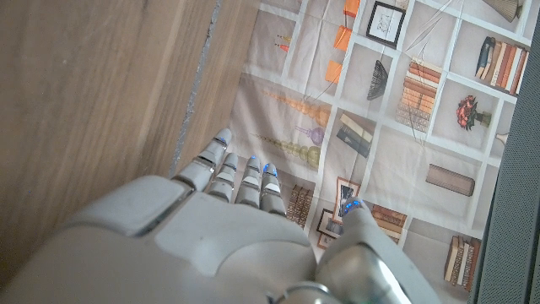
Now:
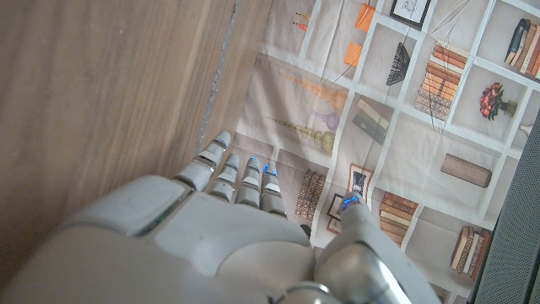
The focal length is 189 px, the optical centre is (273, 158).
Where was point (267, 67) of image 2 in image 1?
[250, 86]
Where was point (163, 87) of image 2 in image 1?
[123, 112]
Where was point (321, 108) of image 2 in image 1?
[306, 124]
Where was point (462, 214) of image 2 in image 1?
[451, 223]
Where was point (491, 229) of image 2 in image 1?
[480, 237]
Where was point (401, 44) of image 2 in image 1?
[378, 61]
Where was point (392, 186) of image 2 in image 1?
[380, 198]
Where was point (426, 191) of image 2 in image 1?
[413, 202]
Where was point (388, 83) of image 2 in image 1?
[369, 98]
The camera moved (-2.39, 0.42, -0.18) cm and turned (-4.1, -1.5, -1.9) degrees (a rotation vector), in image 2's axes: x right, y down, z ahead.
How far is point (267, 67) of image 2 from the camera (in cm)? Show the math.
Match in image 1: (250, 86)
Lens distortion: small, but non-square pixels can throw off triangulation
Depth ≈ 50.2 cm
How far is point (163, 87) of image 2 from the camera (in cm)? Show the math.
Match in image 1: (123, 112)
Lens distortion: small
Corrected for the turn = (123, 112) rotated by (4.1, 1.5, 1.9) degrees = (130, 94)
Parallax in x = 130 − 163 = -33 px
Pixels from centre = 130 − 273 = -143 px
Depth = (focal length × move right − pixels from centre × move ahead) / parallax = (189 × (-2.39) − (-143) × (-0.18)) / (-33) = (-451.71 − 25.74) / (-33) = -477.45 / (-33) = 14.5 cm
